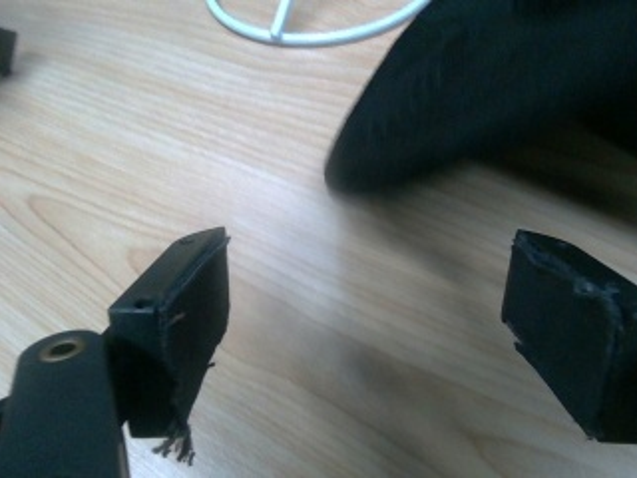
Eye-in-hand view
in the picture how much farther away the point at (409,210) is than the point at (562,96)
5.8 cm
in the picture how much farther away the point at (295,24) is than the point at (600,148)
6.2 cm
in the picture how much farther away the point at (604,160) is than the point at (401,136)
3.8 cm
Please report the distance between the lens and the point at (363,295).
14.5 cm
